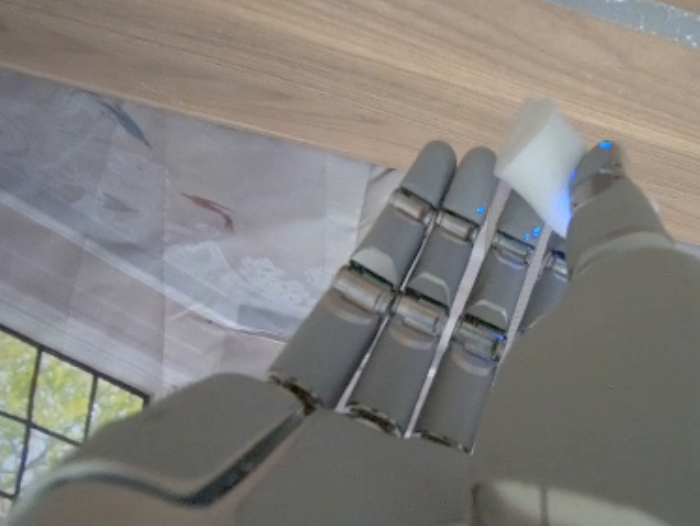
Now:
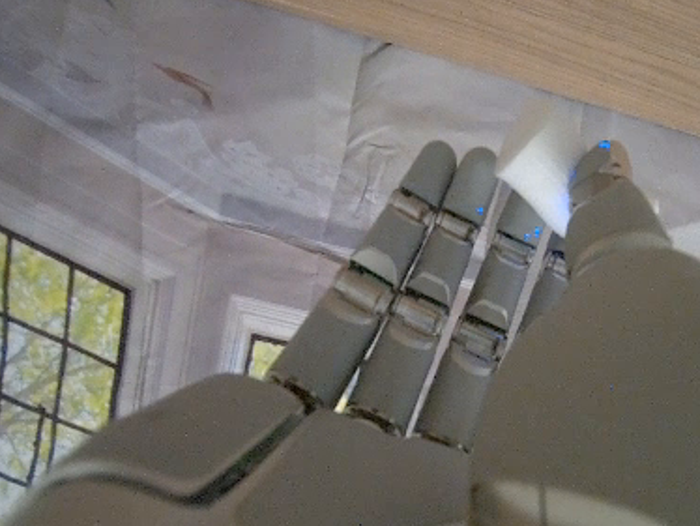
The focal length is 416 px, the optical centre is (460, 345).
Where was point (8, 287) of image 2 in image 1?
[34, 396]
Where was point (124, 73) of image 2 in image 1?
[155, 203]
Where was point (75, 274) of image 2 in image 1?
[99, 382]
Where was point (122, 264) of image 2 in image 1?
[143, 372]
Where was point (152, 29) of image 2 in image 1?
[183, 164]
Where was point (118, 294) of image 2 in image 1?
[137, 400]
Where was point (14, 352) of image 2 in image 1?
[33, 458]
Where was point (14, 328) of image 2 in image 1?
[35, 434]
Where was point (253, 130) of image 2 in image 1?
[270, 247]
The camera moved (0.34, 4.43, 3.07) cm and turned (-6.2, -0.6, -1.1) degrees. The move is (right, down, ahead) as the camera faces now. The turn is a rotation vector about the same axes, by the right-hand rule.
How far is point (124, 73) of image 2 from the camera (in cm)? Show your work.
In image 1: (155, 203)
Lens distortion: small, but non-square pixels can throw off triangulation
Depth ≈ 38.1 cm
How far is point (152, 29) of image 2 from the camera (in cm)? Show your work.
In image 1: (183, 164)
Lens distortion: small, but non-square pixels can throw off triangulation
Depth ≈ 38.3 cm
